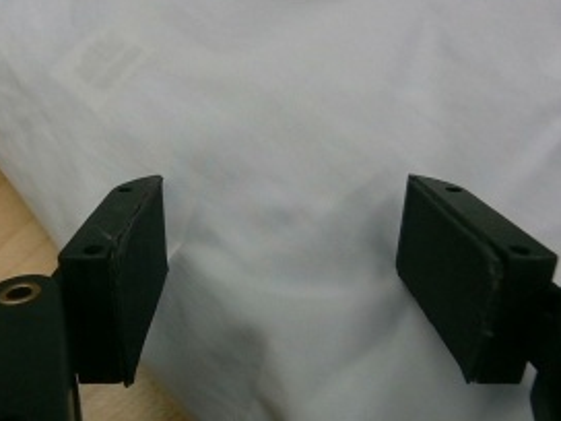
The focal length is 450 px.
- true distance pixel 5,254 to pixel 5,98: 5 cm
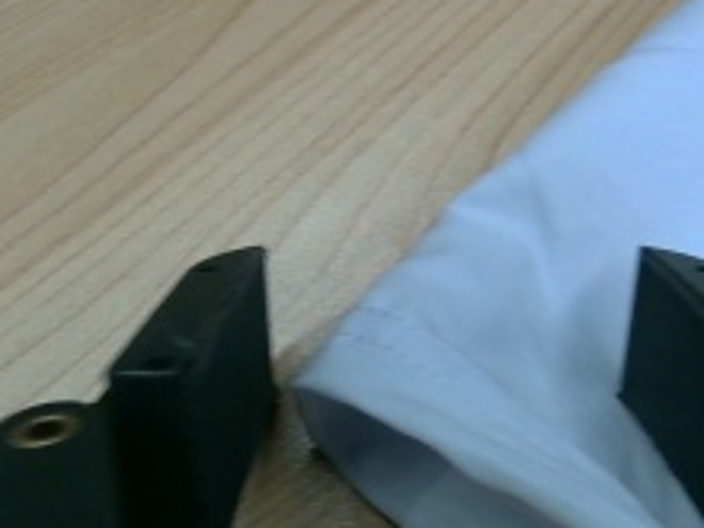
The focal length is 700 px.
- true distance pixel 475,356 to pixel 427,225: 4 cm
